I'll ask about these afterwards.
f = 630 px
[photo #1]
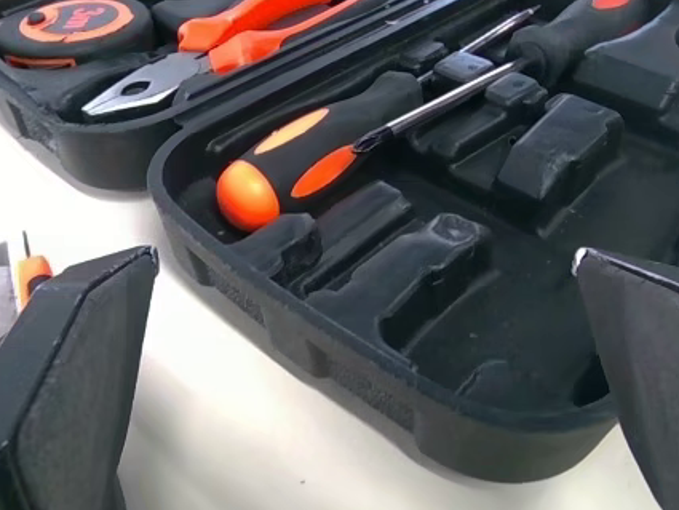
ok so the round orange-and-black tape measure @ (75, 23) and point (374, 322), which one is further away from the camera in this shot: The round orange-and-black tape measure @ (75, 23).
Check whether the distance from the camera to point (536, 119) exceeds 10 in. No.
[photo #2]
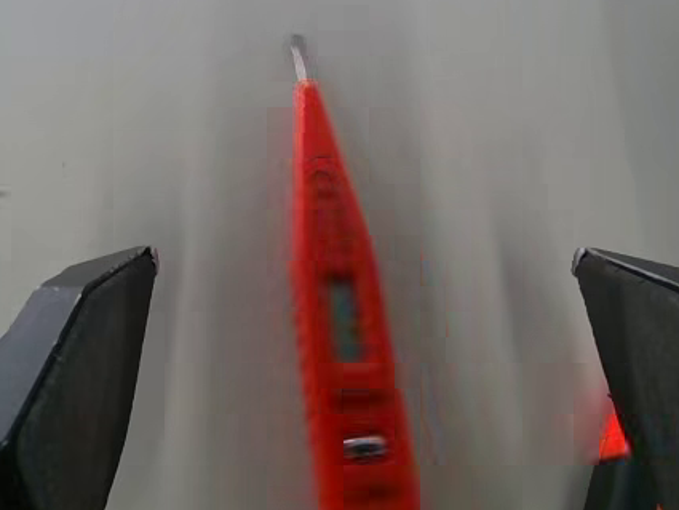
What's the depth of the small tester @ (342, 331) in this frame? ~4.5 in.
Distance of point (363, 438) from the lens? ~4.2 in.
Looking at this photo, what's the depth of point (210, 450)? ~4.3 in.
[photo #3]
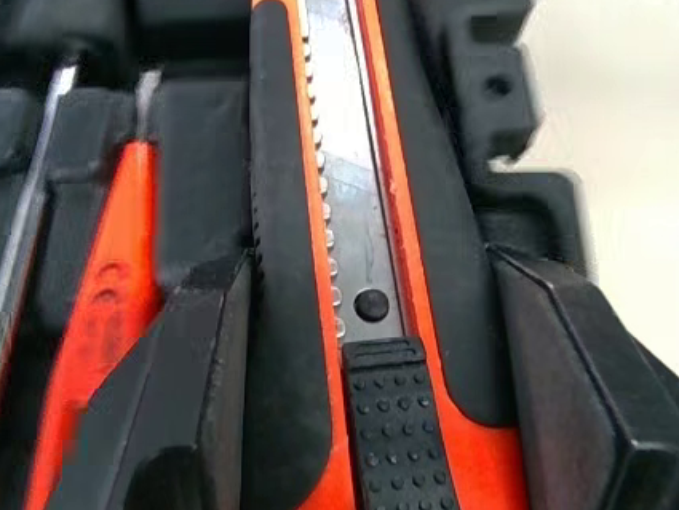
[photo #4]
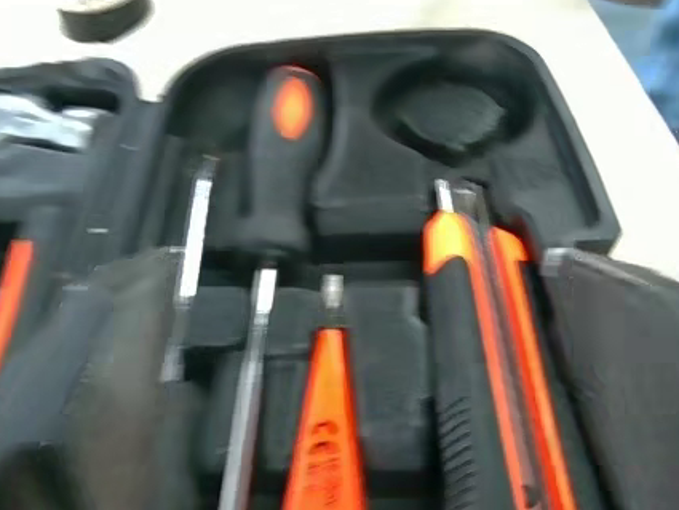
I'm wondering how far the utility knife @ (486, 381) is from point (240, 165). ~4.9 in.
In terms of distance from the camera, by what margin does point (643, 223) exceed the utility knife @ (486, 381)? ~2.5 in.
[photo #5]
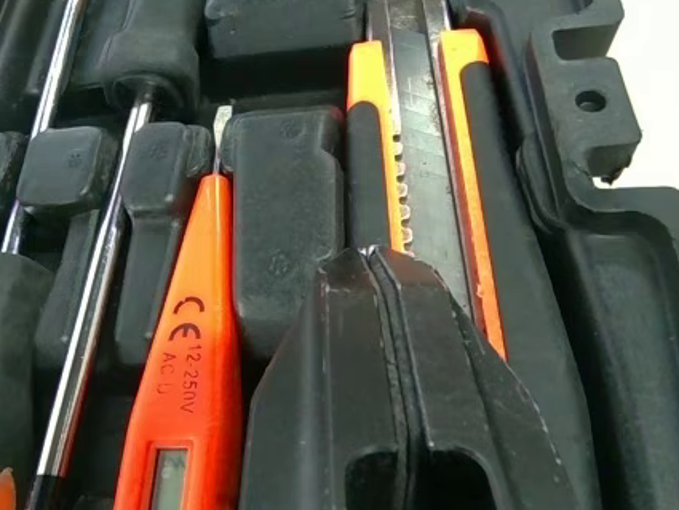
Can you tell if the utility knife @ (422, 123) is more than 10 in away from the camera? No.
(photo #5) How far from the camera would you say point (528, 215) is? ~4.4 in.
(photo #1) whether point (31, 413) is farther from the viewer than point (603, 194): No.
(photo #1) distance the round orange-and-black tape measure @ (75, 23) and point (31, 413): ~9.4 in.
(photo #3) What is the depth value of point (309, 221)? ~4.3 in.
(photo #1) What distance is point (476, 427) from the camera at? ~4.8 in.
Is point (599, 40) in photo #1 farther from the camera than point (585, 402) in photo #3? Yes.
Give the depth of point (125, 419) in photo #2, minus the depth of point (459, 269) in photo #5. -0.9 in.
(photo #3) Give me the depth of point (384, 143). ~4.6 in.
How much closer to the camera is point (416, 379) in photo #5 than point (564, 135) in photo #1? 5.3 in.
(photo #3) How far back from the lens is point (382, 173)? ~4.5 in.
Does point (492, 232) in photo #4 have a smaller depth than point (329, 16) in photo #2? No.
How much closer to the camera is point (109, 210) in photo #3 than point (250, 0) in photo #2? 1.4 in.
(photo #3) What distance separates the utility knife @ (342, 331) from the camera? ~3.9 in.
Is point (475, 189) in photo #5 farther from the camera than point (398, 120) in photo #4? No.
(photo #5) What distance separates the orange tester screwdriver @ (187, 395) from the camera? ~4.0 in.
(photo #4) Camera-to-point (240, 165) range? ~9.1 in.
